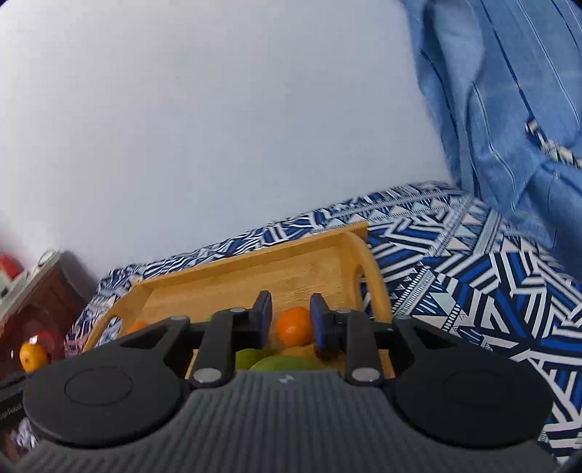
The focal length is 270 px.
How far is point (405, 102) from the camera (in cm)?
43.1
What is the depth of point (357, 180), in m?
0.504
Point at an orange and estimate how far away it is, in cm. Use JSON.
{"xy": [293, 326], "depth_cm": 21.0}
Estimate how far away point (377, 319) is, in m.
0.179
